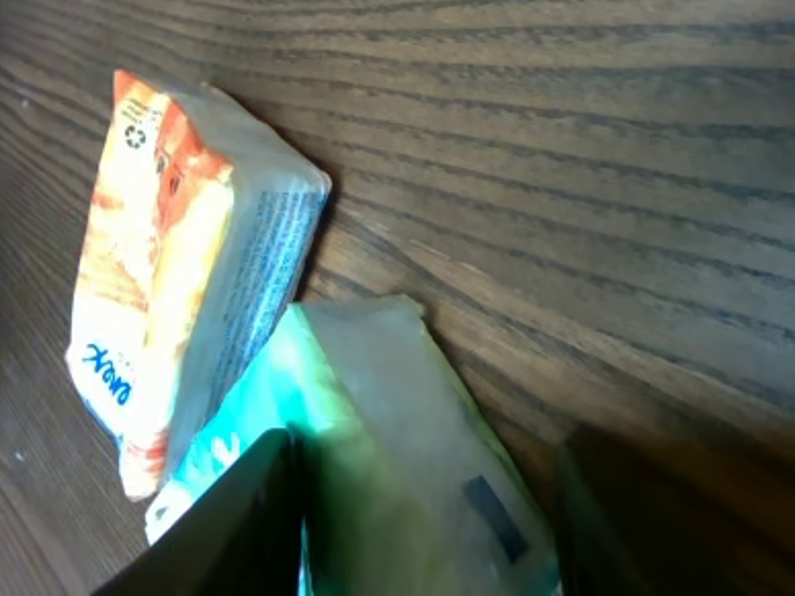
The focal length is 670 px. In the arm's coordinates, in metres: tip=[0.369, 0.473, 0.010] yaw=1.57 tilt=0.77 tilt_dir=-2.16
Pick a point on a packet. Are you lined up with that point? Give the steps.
Packet: at (210, 195)
Spot straight below the gripper: (445, 468)
Error right in the image ≈ -0.045 m
Error up in the image ≈ 0.039 m
Image right, in the arm's axes = (cos(yaw), sin(yaw)) = (cos(1.57), sin(1.57)) = (0.001, 1.000)
Image up, in the arm's axes = (-sin(yaw), cos(yaw)) = (-1.000, 0.001)
Move = error right × image right + error up × image up = -0.045 × (0.001, 1.000) + 0.039 × (-1.000, 0.001) = (-0.039, -0.045) m
New position = tip + move = (0.369, 0.473) + (-0.039, -0.045) = (0.330, 0.428) m
Length of the move = √((-0.039)² + (-0.045)²) = 0.060 m
Lined up (within 0.02 m)? 0.060 ≥ 0.02, so no
